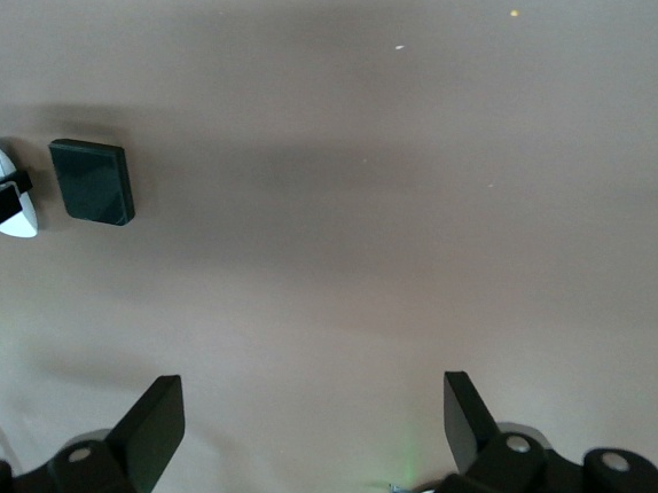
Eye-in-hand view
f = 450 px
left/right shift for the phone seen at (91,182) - 239 mm left
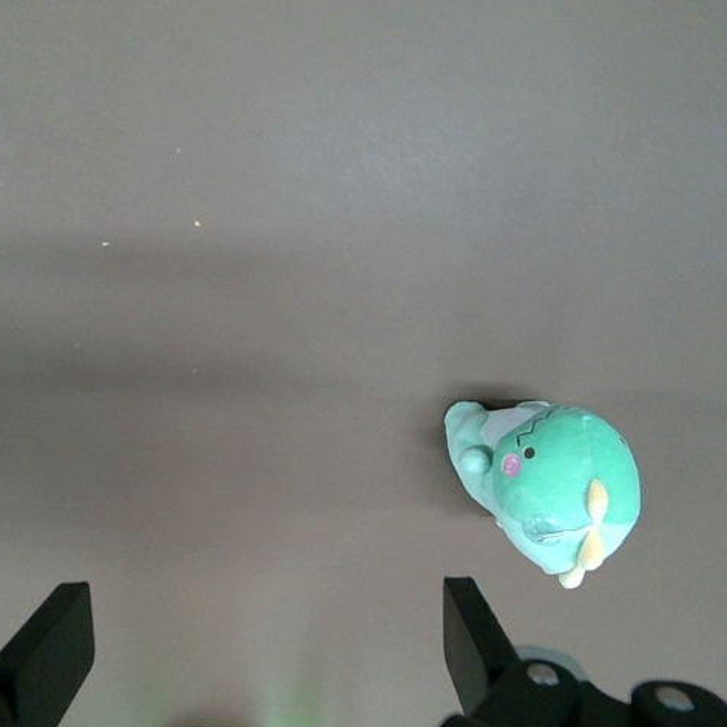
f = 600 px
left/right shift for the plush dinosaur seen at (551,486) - 183 mm right
